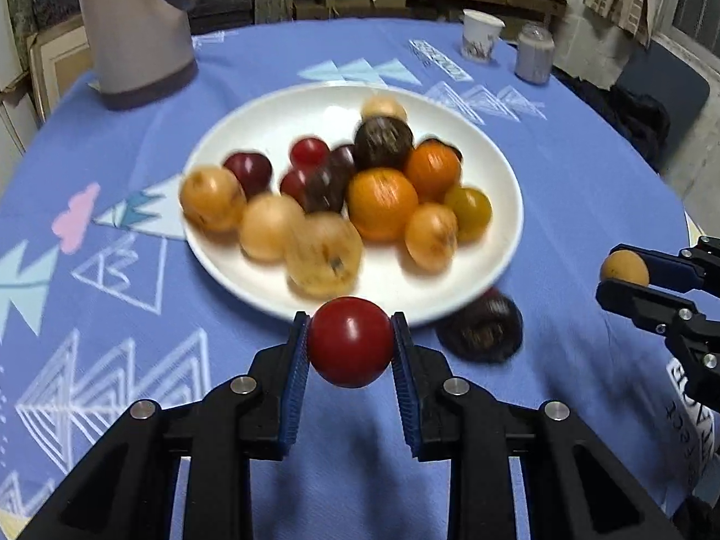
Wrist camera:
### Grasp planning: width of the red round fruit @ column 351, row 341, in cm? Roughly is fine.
~3 centimetres.

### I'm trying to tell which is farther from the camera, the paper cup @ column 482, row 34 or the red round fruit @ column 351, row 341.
The paper cup.

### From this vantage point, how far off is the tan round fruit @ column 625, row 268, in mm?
~123 millimetres.

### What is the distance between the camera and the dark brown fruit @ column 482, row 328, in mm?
~169 millimetres.

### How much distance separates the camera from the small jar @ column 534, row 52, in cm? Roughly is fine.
~43 centimetres.

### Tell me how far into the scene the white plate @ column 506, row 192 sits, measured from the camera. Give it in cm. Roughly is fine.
~24 centimetres.

